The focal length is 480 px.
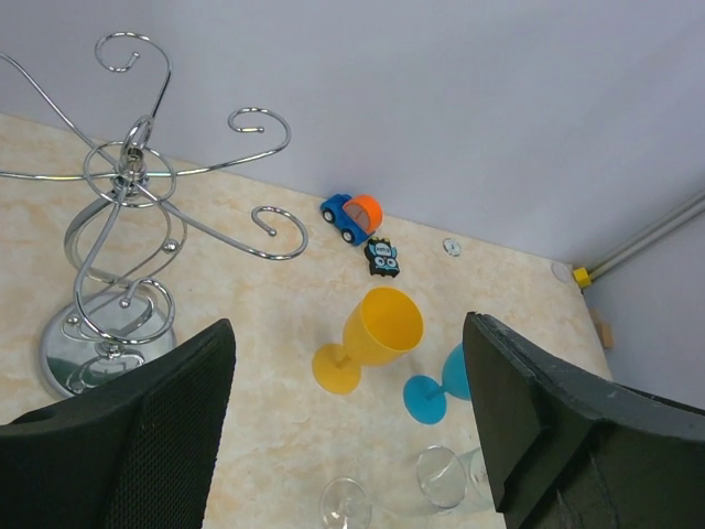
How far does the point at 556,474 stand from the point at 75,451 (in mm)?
76

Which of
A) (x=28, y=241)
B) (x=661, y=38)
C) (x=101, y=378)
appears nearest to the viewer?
(x=101, y=378)

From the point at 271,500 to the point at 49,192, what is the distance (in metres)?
0.489

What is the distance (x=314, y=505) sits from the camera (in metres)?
0.564

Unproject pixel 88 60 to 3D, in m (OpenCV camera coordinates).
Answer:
(-0.340, -0.263, 0.609)

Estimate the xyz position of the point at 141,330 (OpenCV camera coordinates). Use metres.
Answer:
(-0.255, 0.079, 0.576)

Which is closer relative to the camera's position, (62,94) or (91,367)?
(91,367)

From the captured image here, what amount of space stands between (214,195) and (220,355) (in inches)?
25.81

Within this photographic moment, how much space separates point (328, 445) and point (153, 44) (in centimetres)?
55.5

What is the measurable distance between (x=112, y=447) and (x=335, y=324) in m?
0.647

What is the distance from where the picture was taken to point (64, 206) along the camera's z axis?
0.630 m

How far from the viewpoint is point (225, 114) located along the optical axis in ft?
2.263

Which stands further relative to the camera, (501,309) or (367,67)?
(501,309)

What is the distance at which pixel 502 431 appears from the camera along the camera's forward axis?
0.111 meters

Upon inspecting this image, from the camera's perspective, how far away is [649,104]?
0.719 meters

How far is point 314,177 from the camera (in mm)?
808

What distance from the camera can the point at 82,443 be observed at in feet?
0.210

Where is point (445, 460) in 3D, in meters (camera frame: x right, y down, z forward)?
(0.085, 0.178, 0.432)

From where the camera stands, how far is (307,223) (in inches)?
31.51

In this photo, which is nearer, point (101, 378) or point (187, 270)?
point (101, 378)

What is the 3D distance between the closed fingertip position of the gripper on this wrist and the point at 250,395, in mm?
494

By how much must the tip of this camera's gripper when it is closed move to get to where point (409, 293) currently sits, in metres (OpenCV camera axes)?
(0.096, 0.031, 0.665)

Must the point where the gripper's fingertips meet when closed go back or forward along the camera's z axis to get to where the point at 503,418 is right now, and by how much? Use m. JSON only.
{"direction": "back", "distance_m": 0.039}

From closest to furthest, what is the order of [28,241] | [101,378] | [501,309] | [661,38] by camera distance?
[101,378]
[28,241]
[661,38]
[501,309]

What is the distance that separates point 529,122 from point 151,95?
0.559 m

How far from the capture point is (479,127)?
0.739 metres

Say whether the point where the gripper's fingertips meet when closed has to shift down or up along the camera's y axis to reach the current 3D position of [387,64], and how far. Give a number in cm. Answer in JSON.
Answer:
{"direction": "up", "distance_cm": 28.9}
